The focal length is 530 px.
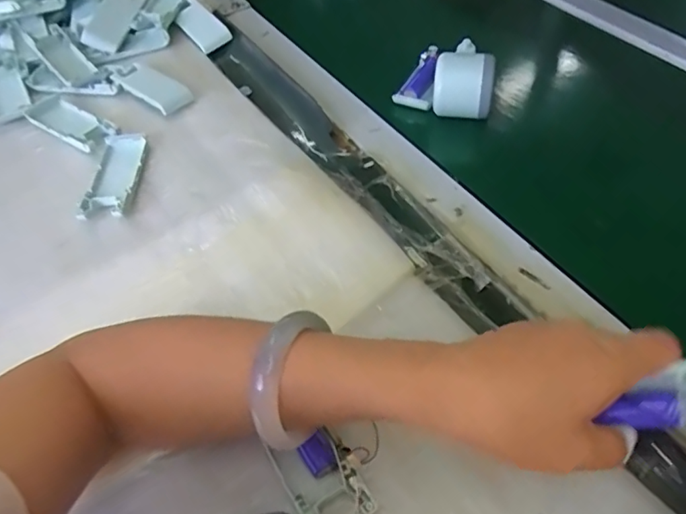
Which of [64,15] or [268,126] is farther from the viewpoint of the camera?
[64,15]

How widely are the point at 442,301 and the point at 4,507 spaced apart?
0.270 m

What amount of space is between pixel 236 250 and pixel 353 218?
0.314 ft

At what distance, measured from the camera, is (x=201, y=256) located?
1.376 ft

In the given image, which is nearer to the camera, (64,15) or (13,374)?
(13,374)

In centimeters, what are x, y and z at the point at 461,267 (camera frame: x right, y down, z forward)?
(9.1, 0.8, 39.9)

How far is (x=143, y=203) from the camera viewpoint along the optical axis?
1.531ft

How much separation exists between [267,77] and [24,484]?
0.456 metres

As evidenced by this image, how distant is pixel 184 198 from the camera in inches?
18.29

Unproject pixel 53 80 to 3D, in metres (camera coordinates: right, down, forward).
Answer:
(-0.316, -0.193, 0.599)

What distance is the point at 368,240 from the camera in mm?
415

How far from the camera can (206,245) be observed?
426mm

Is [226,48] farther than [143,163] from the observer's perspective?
Yes

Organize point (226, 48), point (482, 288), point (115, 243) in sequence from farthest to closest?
point (226, 48) → point (115, 243) → point (482, 288)

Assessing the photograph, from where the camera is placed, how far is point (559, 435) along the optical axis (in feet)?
0.771

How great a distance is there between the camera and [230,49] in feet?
2.035

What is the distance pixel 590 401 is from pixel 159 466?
0.246 metres

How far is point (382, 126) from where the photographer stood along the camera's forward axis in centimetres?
51.3

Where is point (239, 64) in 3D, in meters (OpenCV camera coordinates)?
(-0.118, -0.222, 0.618)

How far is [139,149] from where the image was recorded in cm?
50.7

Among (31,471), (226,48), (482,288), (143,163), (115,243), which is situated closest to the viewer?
(31,471)

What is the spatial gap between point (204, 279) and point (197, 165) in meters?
0.140

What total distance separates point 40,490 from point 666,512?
12.92 inches
